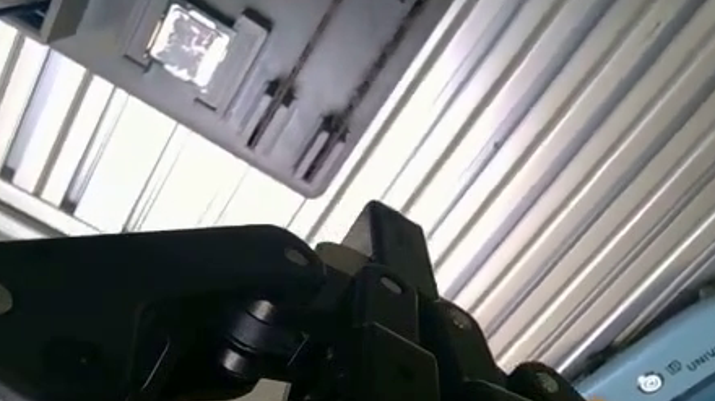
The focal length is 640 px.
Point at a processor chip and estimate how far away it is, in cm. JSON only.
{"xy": [190, 43], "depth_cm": 33.4}
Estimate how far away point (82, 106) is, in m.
0.37
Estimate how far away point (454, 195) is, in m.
0.39
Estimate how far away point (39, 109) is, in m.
0.37
